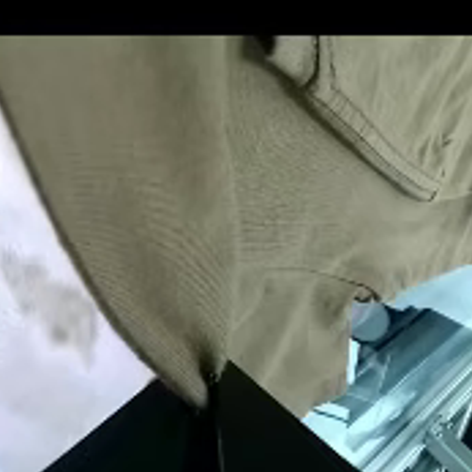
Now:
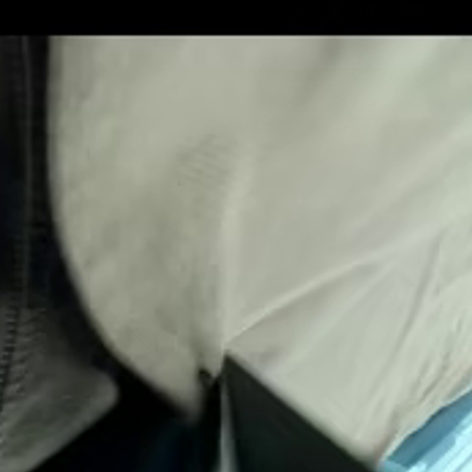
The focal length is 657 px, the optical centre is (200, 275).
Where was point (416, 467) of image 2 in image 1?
[407, 384]
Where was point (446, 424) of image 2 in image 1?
[437, 336]
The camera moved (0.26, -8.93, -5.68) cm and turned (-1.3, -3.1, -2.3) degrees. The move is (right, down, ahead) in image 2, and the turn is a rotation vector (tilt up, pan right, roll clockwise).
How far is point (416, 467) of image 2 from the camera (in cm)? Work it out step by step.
In image 1: (407, 384)
Lens distortion: small
With the camera's turn undone = (407, 384) rotated by (1.3, 3.1, 2.3) degrees = (442, 380)
Parallax in y = 380 − 467 = -87 px
Pixels from centre = 380 − 275 = 105 px
Depth = (focal length × move down − pixels from centre × move ahead) ÷ parallax = (657 × (-8.93) − 105 × (-5.68)) ÷ (-87) = (-5867.01 − (-596.4)) ÷ (-87) = -5270.61 ÷ (-87) = 60.6 cm
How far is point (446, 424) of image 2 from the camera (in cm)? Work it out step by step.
In image 1: (437, 336)
Lens distortion: small
With the camera's turn undone = (437, 336) rotated by (1.3, 3.1, 2.3) degrees = (475, 332)
Parallax in y = 332 − 424 = -92 px
Pixels from centre = 332 − 275 = 57 px
Depth = (focal length × move down − pixels from centre × move ahead) ÷ parallax = (657 × (-8.93) − 57 × (-5.68)) ÷ (-92) = (-5867.01 − (-323.76)) ÷ (-92) = -5543.25 ÷ (-92) = 60.3 cm
